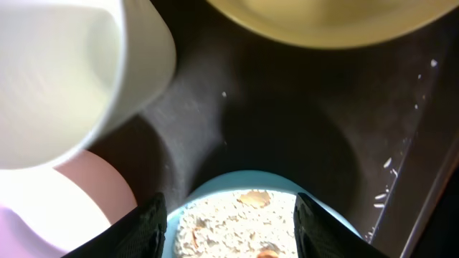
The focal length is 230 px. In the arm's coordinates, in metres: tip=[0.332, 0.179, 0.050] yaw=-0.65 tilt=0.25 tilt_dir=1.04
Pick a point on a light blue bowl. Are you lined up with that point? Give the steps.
Light blue bowl: pixel (247, 179)
Where the gripper would land: (230, 166)
Error right in the picture ≈ 0.011 m
Error up in the picture ≈ -0.006 m
Picture right, in the arm's axes = (cos(yaw), sin(yaw)) = (cos(-0.65), sin(-0.65)) = (0.796, -0.605)
Picture up, in the arm's axes = (-sin(yaw), cos(yaw)) = (0.605, 0.796)
Move = error right · picture right + error up · picture up = 0.011 · (0.796, -0.605) + (-0.006) · (0.605, 0.796) = (0.005, -0.011) m
New position = tip + move = (0.332, 0.179) + (0.005, -0.011) = (0.337, 0.168) m
Distance to move = √(0.005² + (-0.011)²) = 0.012 m
Lined up (within 0.02 m)? 0.012 < 0.02, so yes
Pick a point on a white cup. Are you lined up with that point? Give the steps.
White cup: pixel (88, 49)
Where the gripper would land: (230, 166)
Error right in the picture ≈ -0.084 m
Error up in the picture ≈ 0.072 m
Picture right, in the arm's axes = (cos(yaw), sin(yaw)) = (cos(-0.65), sin(-0.65)) = (0.796, -0.605)
Picture up, in the arm's axes = (-sin(yaw), cos(yaw)) = (0.605, 0.796)
Move = error right · picture right + error up · picture up = -0.084 · (0.796, -0.605) + 0.072 · (0.605, 0.796) = (-0.023, 0.108) m
New position = tip + move = (0.332, 0.179) + (-0.023, 0.108) = (0.309, 0.287) m
Distance to move = √((-0.023)² + 0.108²) = 0.110 m
Lined up (within 0.02 m)? 0.110 ≥ 0.02, so no
